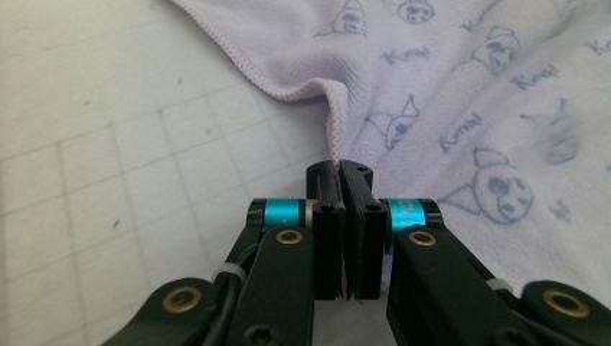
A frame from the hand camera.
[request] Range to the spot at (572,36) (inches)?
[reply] The spot at (572,36) sits about 7 in away.
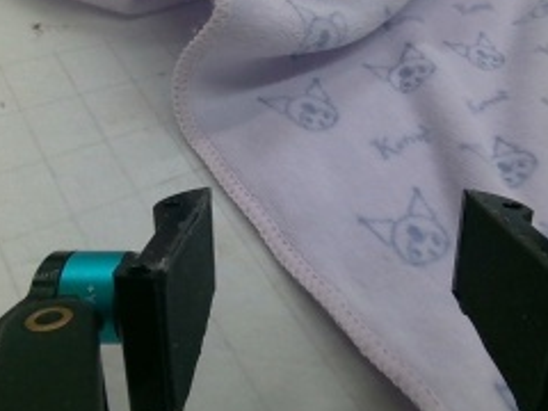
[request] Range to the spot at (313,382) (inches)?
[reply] The spot at (313,382) sits about 5 in away.
